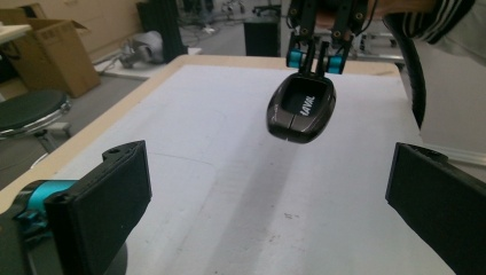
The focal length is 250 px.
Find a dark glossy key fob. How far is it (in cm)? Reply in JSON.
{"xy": [303, 102], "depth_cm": 20.6}
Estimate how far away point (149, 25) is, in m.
3.01
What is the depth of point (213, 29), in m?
3.45
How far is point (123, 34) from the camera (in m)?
2.90
